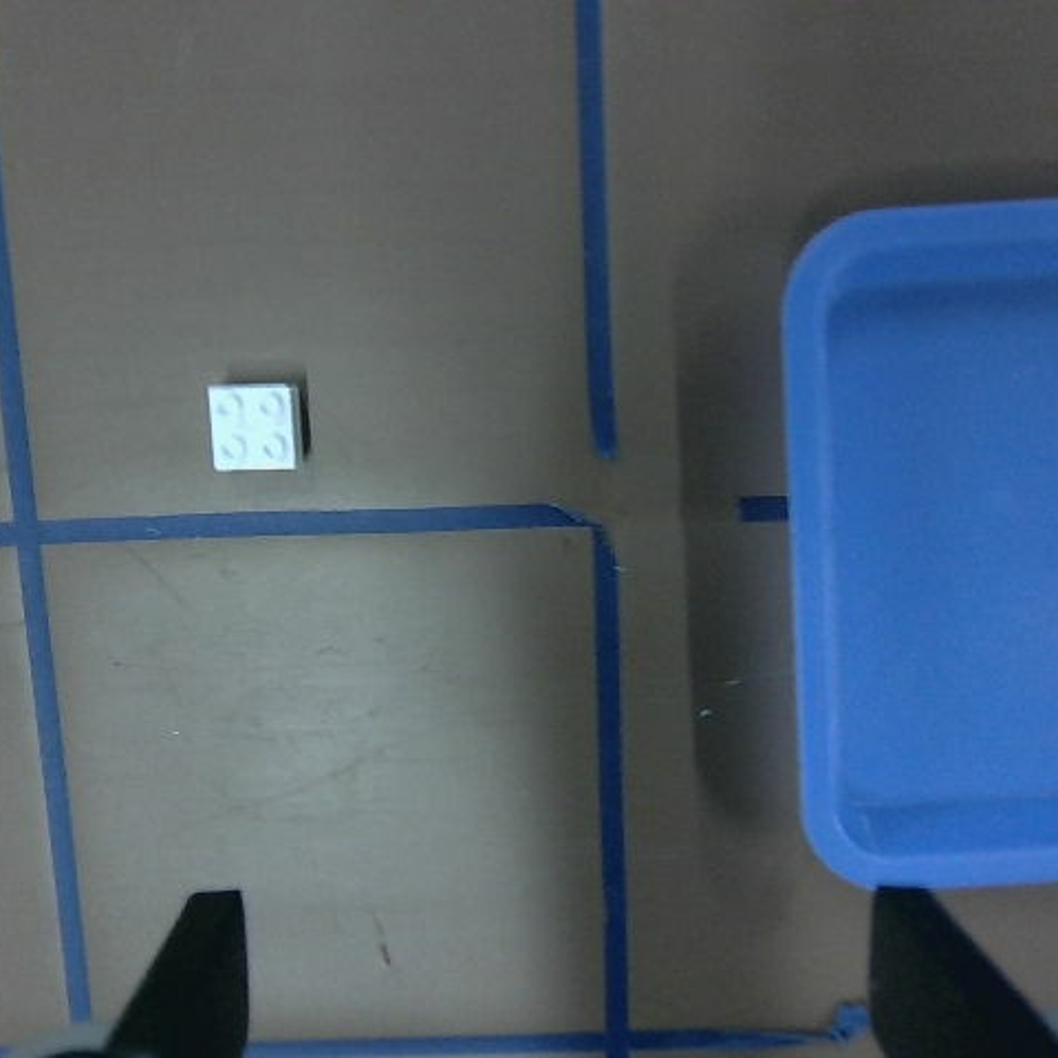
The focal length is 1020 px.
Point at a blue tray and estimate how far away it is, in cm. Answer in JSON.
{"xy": [986, 353], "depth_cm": 41.3}
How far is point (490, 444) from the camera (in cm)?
42.3
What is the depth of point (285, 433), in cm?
41.3
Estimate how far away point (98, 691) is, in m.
0.44
